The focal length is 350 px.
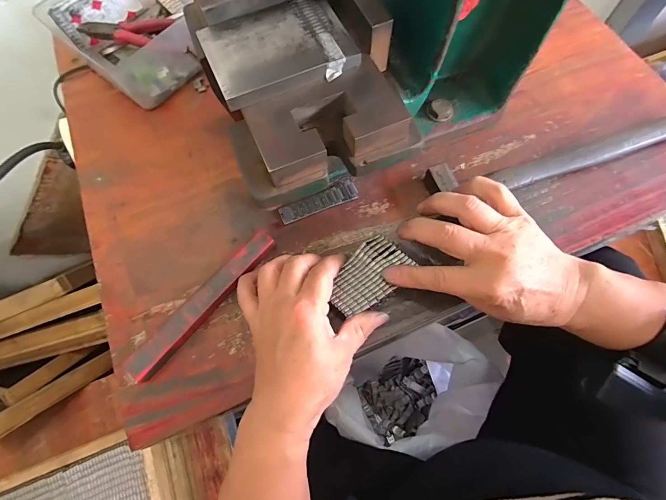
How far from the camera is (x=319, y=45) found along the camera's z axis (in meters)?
0.241

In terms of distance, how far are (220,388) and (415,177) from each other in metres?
0.253

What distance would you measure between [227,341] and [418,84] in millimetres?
258

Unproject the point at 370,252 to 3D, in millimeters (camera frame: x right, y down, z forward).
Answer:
(31, 2, 288)

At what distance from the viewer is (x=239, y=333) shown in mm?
287

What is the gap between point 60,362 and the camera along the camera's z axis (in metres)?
0.565

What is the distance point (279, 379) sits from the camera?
223 millimetres

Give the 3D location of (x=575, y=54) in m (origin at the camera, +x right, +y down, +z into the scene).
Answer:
(0.271, -0.219, 0.386)

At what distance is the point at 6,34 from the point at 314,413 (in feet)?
1.878

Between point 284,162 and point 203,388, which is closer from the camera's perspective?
point 284,162

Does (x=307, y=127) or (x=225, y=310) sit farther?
(x=225, y=310)

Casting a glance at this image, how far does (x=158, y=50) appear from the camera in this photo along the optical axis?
387 mm

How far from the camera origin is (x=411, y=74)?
0.913 ft

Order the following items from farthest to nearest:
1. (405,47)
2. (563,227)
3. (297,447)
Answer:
1. (563,227)
2. (405,47)
3. (297,447)

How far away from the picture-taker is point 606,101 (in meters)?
0.360

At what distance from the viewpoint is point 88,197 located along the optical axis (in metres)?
0.341

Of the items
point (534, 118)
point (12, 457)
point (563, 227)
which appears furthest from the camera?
point (12, 457)

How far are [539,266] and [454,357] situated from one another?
421 millimetres

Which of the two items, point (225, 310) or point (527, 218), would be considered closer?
point (527, 218)

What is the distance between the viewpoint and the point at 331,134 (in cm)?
25.5

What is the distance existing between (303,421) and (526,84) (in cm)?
39.4

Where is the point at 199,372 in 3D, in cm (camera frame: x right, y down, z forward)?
(-10.7, 9.8, 27.6)

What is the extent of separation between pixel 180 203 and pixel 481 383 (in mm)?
576
